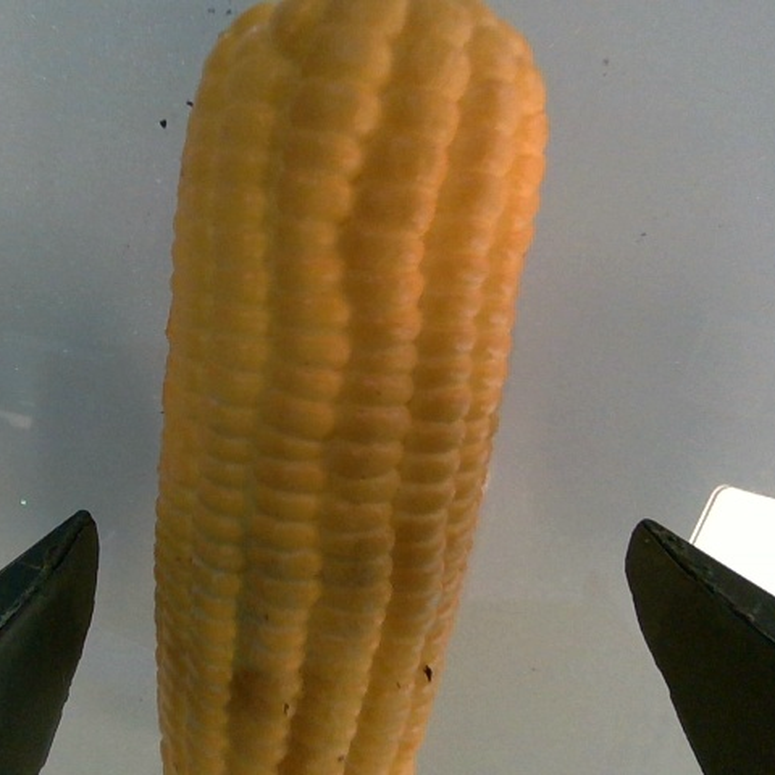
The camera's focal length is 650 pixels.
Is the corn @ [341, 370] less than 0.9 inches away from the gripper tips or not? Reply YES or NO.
NO
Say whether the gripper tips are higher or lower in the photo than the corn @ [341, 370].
lower
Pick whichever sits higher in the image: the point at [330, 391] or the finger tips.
the point at [330, 391]
